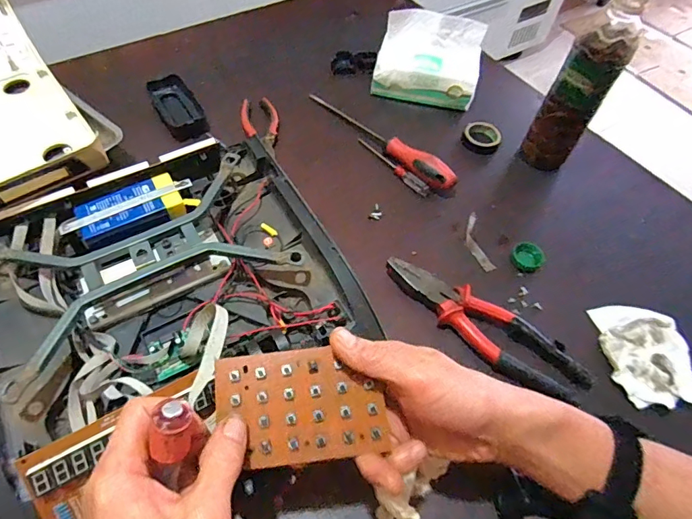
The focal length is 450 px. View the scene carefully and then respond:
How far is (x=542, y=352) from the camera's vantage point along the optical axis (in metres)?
0.458

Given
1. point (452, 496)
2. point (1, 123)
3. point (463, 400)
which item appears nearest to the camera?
point (463, 400)

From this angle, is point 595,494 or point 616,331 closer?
point 595,494

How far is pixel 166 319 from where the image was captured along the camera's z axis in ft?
1.411

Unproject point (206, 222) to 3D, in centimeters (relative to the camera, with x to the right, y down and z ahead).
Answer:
(-15.3, -4.0, 48.6)

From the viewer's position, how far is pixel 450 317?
1.507 feet

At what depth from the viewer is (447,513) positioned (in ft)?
1.249

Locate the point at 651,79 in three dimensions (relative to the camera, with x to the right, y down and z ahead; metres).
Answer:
(1.312, -0.779, 2.015)

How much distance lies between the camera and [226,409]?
0.300 meters

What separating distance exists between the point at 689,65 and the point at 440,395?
102.15 inches

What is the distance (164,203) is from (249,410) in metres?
0.250

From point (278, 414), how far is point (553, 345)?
285 mm

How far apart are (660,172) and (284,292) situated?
7.261 feet

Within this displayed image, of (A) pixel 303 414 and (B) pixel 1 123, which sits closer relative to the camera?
(A) pixel 303 414

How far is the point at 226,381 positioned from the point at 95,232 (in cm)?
23.2

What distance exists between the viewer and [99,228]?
16.97 inches

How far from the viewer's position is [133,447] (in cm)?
25.2

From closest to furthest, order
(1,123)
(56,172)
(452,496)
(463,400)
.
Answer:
(463,400) → (452,496) → (56,172) → (1,123)

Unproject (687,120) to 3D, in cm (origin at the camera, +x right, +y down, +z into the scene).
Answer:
(143.4, -59.1, 198.6)

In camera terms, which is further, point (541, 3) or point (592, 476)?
point (541, 3)

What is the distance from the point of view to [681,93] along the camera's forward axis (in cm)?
201.8

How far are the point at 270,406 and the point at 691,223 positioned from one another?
579mm

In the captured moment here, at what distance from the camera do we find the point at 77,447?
0.322m
